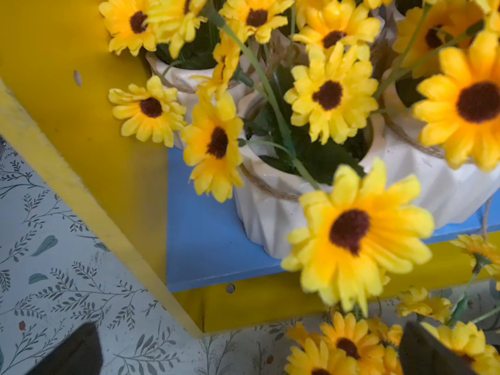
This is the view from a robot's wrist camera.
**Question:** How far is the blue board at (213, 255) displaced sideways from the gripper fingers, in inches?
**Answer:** Looks like 0.9 in to the left.

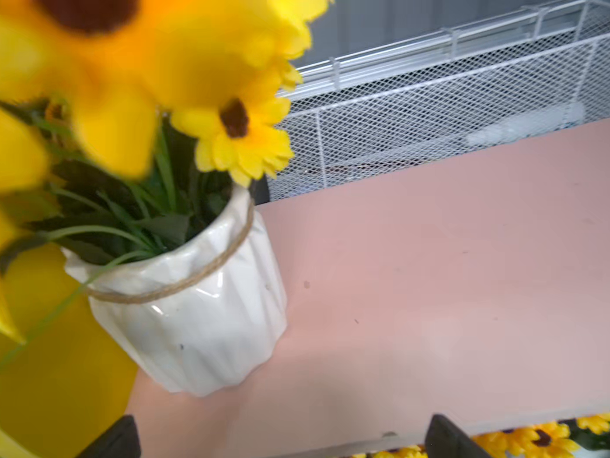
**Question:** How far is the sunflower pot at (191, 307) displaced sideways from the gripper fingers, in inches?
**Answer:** Looks like 1.4 in to the left.

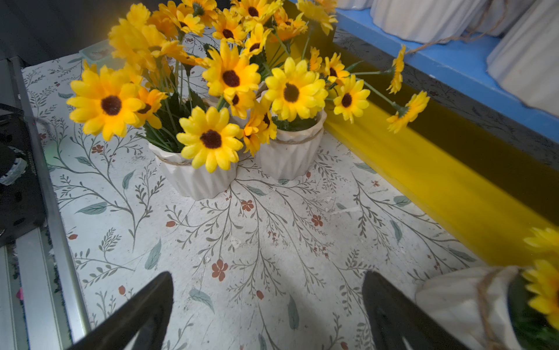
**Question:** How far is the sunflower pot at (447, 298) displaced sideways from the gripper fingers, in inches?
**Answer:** Looks like 5.9 in to the right.

